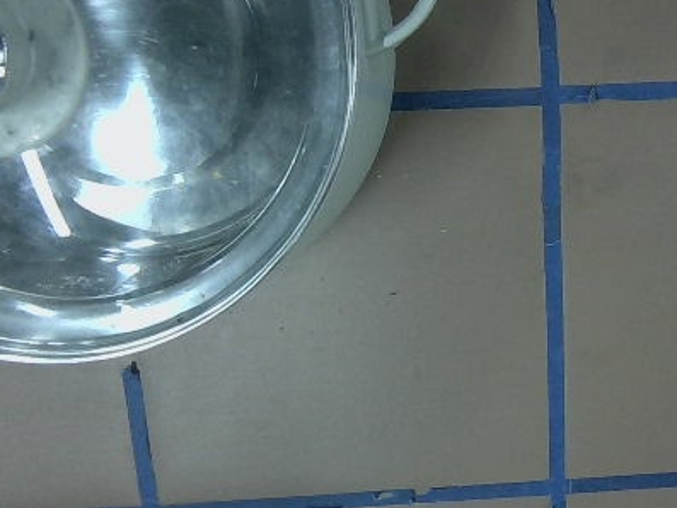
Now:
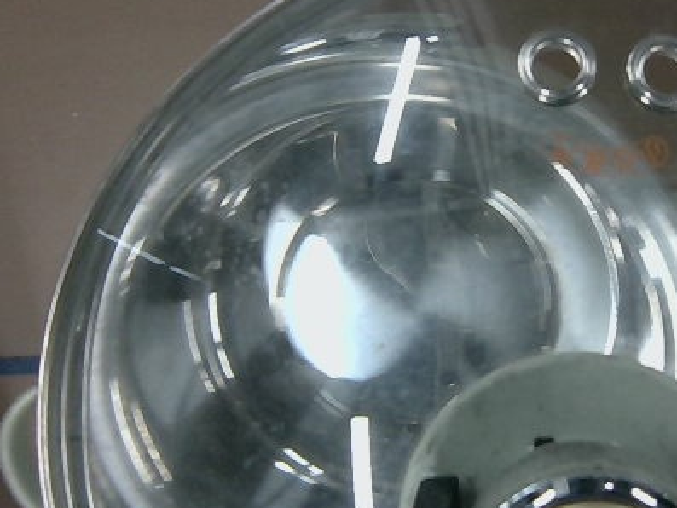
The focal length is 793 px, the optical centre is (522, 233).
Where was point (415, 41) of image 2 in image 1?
out of view
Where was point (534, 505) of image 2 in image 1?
out of view
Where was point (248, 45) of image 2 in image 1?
out of view
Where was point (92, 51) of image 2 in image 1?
out of view
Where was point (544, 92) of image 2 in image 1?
out of view
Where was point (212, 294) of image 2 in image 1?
out of view
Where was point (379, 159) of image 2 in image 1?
out of view
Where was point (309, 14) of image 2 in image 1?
out of view
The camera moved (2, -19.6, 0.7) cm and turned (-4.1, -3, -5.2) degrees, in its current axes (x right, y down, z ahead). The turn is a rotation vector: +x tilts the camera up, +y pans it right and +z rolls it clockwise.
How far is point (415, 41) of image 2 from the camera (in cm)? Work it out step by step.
Match in image 1: out of view, so can't triangulate
Estimated depth ~ 22.5 cm
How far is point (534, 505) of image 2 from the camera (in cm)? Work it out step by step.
Match in image 1: out of view, so can't triangulate
Estimated depth ~ 13.4 cm
